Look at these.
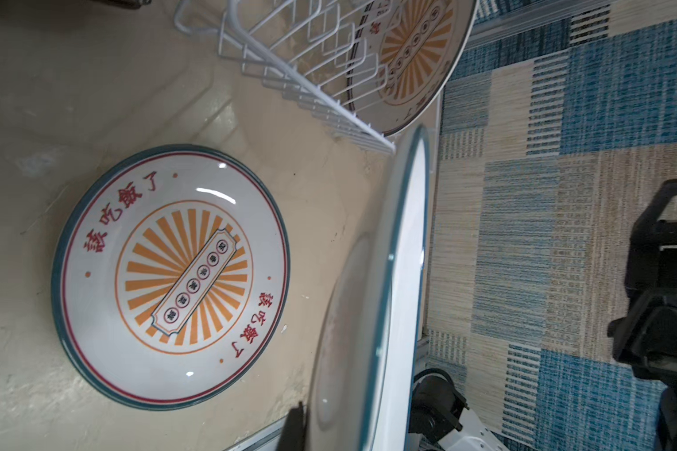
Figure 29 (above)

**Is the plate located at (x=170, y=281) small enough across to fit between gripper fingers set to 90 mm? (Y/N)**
N.

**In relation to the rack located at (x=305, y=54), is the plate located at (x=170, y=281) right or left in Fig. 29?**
Left.

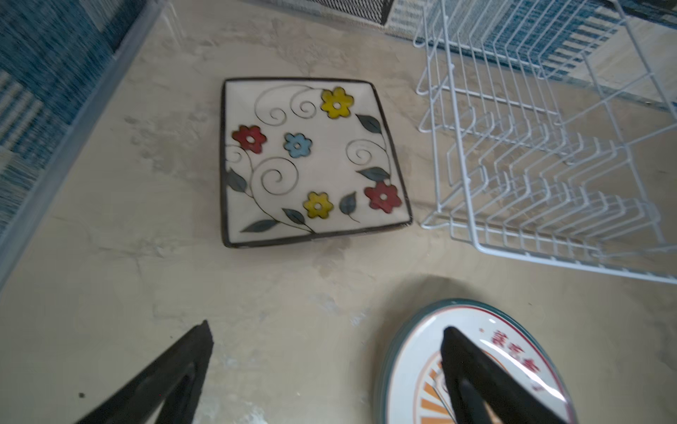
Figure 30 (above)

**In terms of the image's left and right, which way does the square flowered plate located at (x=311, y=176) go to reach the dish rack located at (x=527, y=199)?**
Right.

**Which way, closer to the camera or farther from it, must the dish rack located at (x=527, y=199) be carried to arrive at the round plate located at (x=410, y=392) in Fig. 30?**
Closer.

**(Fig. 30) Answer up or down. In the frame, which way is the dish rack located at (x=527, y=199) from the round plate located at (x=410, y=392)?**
Up.

